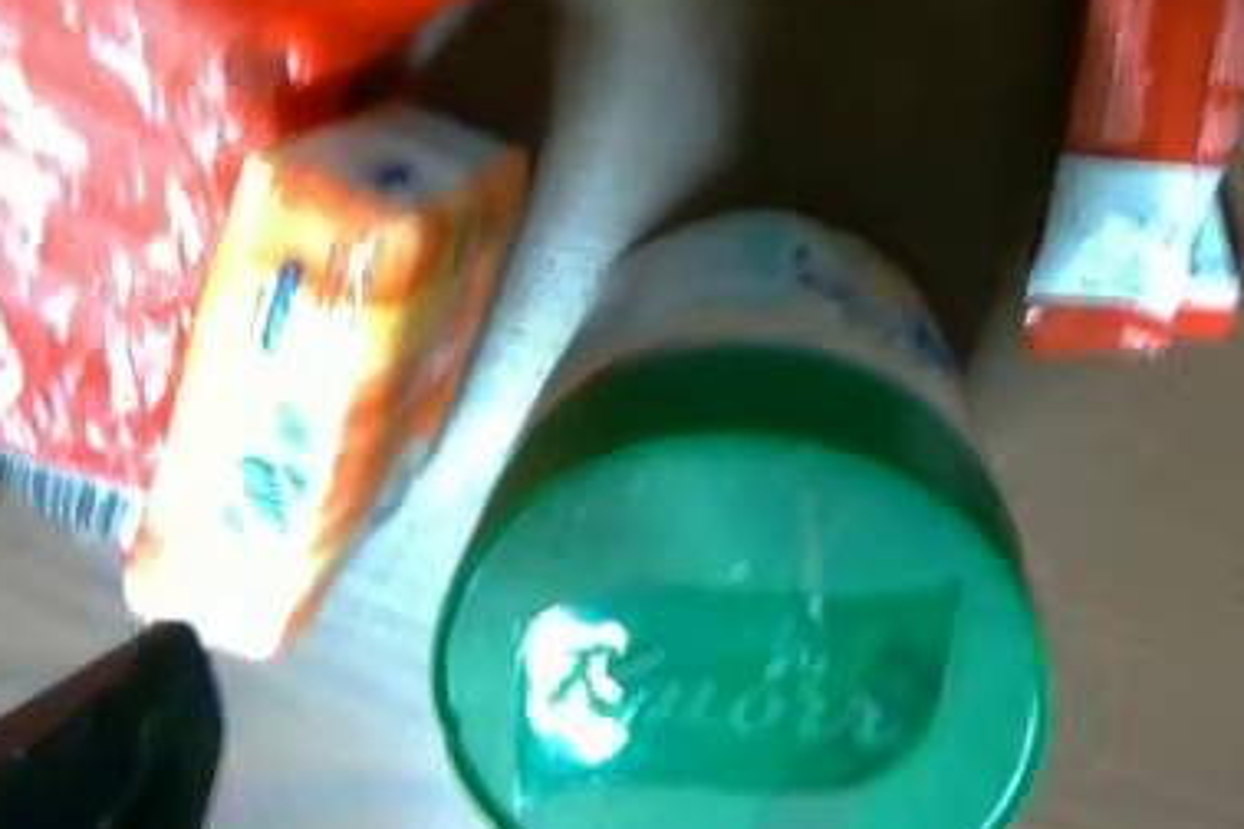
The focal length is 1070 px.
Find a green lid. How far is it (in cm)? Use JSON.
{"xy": [742, 685], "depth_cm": 10.1}
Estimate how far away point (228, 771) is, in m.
0.23
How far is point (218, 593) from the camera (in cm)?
15.2
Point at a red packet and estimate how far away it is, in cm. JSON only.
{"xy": [57, 80], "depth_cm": 14.5}
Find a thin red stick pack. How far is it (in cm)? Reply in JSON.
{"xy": [1179, 14], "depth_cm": 15.3}
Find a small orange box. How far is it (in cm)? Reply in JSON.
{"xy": [324, 376], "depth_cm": 13.9}
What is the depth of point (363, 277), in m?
0.14
